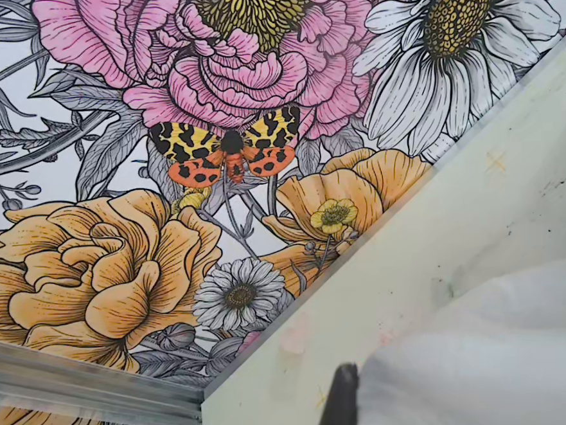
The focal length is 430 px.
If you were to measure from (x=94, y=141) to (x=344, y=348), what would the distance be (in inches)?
13.73

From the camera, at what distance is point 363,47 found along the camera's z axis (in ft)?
1.462

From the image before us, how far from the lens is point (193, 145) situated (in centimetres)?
48.5

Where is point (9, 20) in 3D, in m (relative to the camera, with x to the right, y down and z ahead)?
(-0.220, -0.150, 0.383)

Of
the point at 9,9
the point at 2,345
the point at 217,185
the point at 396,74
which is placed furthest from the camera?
the point at 2,345

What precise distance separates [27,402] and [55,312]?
0.101m

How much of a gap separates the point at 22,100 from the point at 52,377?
1.114 feet

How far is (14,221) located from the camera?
19.69 inches

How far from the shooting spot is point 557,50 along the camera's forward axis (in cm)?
47.9

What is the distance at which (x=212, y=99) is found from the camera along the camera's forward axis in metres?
0.454

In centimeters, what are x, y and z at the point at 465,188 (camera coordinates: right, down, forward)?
(22.1, -2.7, 49.5)

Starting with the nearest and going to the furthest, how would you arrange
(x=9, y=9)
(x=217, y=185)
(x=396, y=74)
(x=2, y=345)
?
(x=9, y=9)
(x=396, y=74)
(x=217, y=185)
(x=2, y=345)

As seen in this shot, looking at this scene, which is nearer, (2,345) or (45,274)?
(45,274)

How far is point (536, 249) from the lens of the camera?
406 millimetres

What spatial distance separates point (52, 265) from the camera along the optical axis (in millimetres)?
544

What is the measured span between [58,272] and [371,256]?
0.361m

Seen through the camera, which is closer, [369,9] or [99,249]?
[369,9]

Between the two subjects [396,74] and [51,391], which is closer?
[396,74]

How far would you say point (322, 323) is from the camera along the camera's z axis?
1.933 ft

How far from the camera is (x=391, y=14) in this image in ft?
1.401

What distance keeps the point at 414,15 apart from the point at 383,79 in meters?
0.075

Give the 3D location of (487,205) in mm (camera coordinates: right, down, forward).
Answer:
(234, -7, 465)

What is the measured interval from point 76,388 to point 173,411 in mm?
143
